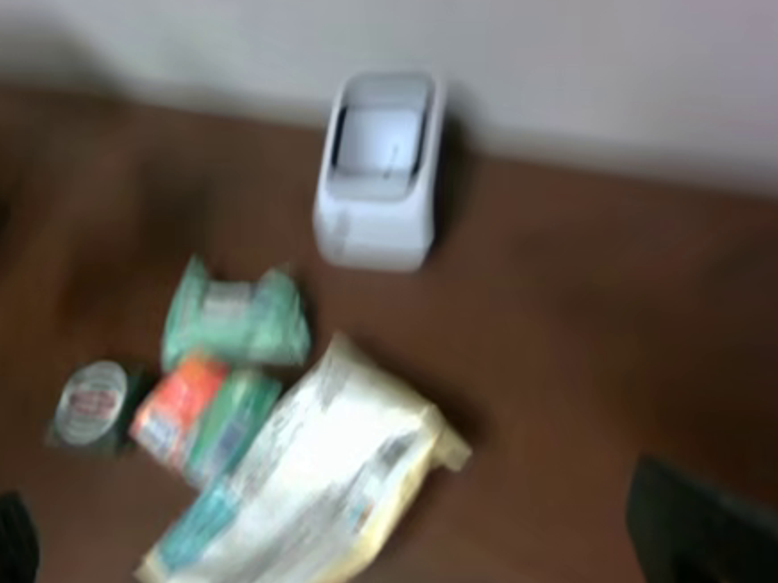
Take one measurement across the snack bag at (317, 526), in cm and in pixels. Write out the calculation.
True size ~ 10.2 cm
Opposite edges: (242, 461), (365, 567)
Apparent size = sqrt((365 - 242)**2 + (567 - 461)**2) = 162 px
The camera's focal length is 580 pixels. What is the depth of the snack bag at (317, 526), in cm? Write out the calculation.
Distance from the camera = focal length * true size / apparent size = 580 * 10.2 / 162 = 36.5 cm
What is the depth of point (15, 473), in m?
0.467
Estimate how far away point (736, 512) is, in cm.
7.1
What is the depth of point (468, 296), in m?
0.442
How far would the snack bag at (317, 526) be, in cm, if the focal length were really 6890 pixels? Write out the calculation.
Distance from the camera = focal length * true size / apparent size = 6890 * 10.2 / 162 = 433.8 cm
